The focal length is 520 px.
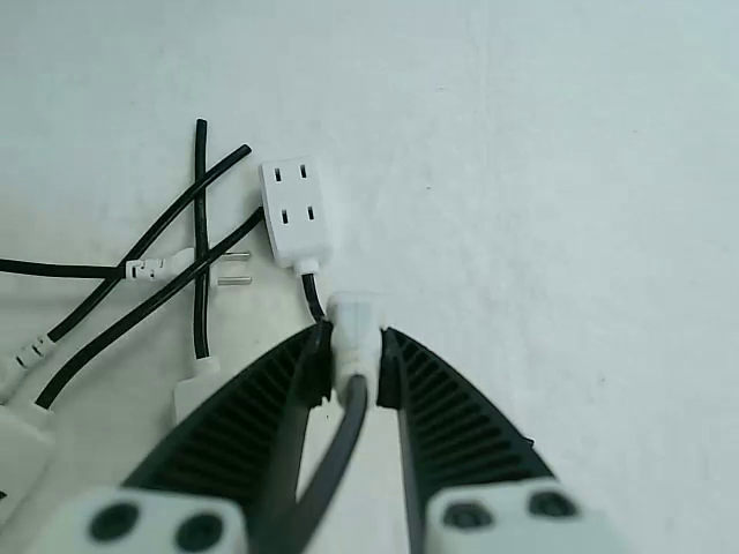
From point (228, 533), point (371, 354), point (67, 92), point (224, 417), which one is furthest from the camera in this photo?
point (67, 92)

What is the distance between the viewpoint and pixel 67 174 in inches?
10.56

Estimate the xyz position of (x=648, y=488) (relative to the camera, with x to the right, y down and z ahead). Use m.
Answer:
(0.120, 0.092, 0.221)

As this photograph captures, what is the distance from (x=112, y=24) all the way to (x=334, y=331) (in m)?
0.274

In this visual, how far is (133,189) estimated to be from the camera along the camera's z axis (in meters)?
0.266

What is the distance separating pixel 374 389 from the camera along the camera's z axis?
0.122 m

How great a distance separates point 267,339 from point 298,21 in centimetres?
19.6

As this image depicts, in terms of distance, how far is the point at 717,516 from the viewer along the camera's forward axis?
0.713ft

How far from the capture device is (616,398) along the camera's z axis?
235 millimetres

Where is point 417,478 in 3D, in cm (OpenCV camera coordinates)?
(0.9, 3.4, 8.6)

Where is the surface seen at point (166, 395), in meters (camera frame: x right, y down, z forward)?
(-0.085, 0.055, 0.228)

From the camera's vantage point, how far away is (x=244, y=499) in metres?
0.082

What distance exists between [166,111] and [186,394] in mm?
155

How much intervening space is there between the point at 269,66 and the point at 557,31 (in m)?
0.174

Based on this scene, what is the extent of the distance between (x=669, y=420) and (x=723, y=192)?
0.429 feet

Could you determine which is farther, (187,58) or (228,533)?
(187,58)

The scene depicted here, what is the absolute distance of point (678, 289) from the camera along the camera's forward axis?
0.843ft

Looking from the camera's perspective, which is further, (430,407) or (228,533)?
(430,407)

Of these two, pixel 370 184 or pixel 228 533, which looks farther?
pixel 370 184

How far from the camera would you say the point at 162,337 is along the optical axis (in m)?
0.238

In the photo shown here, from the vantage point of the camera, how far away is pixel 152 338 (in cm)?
23.7

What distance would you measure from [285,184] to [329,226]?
0.029 m

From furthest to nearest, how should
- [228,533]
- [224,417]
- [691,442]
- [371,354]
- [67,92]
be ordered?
[67,92], [691,442], [371,354], [224,417], [228,533]
